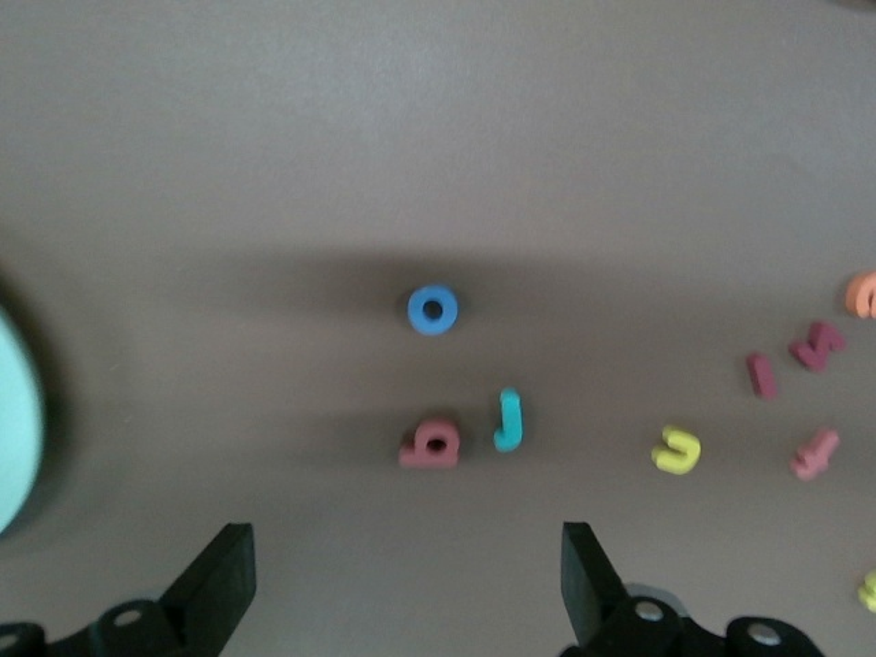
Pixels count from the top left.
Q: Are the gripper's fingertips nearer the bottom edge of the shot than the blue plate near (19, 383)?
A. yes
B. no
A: A
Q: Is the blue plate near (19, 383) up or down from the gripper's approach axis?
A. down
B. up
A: B
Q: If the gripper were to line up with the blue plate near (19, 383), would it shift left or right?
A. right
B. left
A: B
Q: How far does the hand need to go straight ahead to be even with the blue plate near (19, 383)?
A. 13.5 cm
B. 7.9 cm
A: B
